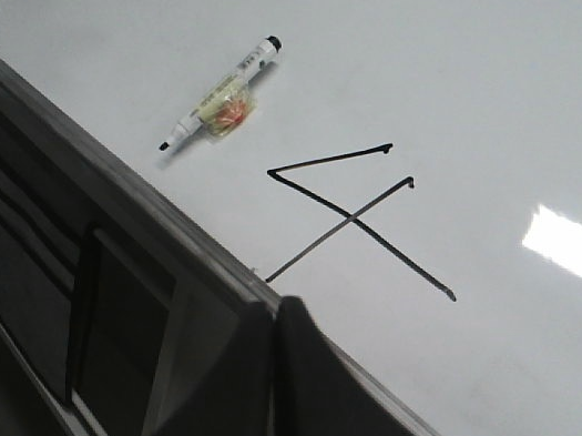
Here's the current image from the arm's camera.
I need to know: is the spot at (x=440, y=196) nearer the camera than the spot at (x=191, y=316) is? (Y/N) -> Y
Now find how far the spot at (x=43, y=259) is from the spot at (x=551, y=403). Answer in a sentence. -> I'd say 56.8 cm.
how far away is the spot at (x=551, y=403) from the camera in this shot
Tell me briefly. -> 29.3 cm.
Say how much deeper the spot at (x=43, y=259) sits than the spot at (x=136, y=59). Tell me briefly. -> Something like 15.3 cm.
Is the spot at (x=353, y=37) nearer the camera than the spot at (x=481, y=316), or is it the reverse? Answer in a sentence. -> The spot at (x=481, y=316) is nearer the lens.
